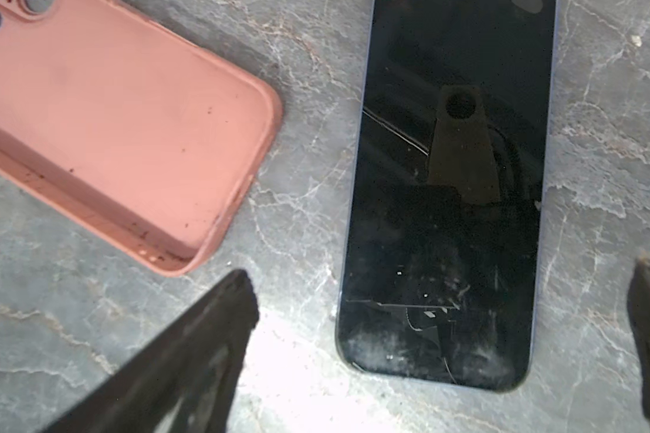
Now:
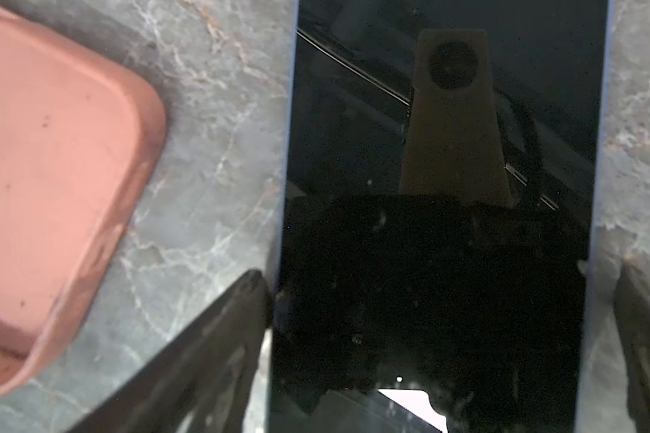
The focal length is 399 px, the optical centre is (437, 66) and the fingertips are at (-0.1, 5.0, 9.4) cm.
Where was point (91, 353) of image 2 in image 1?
[225, 260]
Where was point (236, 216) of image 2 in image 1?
[322, 173]
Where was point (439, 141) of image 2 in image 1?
[452, 153]
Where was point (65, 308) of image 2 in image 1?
[219, 224]
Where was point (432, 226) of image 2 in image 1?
[447, 206]
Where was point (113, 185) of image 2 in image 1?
[252, 152]
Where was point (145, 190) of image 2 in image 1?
[267, 155]
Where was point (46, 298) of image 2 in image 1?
[202, 222]
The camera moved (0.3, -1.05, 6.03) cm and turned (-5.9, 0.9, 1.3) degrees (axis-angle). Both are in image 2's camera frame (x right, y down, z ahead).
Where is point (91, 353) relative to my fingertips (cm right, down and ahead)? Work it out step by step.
Match in image 1: (225, 260)
Lens distortion: small
With the camera's turn undone = (225, 260) rotated by (5.9, -0.9, -1.3) degrees = (230, 217)
Disparity in x = 230 - 91 = 139 px
Pixels from centre = 230 - 437 = -207 px
Depth = (focal length * move right - pixels from centre * move ahead) / disparity = (399 * 0.3 - (-207) * 6.03) / 139 = (119.7 - (-1248.21)) / 139 = 1367.91 / 139 = 9.8 cm
Right of the camera ~ -8.5 cm
Down from the camera ~ 6.7 cm
From the fingertips = (right, down, depth) - fingertips = (-8.5, 6.7, 9.8) - (-0.1, 5.0, 9.4) = (-8.4, 1.7, 0.4) cm
Would the fingertips close on that exact spot? no
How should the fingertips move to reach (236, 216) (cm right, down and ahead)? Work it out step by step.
Match in image 1: (322, 173)
Lens distortion: small
With the camera's turn undone = (322, 173) rotated by (5.9, -0.9, -1.3) degrees = (320, 133)
Disparity in x = 320 - 236 = 84 px
Pixels from centre = 320 - 437 = -117 px
Depth = (focal length * move right - pixels from centre * move ahead) / disparity = (399 * 0.3 - (-117) * 6.03) / 84 = (119.7 - (-705.51)) / 84 = 825.21 / 84 = 9.8 cm
Right of the camera ~ -5.0 cm
Down from the camera ~ 3.5 cm
From the fingertips = (right, down, depth) - fingertips = (-5.0, 3.5, 9.8) - (-0.1, 5.0, 9.4) = (-4.9, -1.5, 0.4) cm
Would the fingertips close on that exact spot? maybe
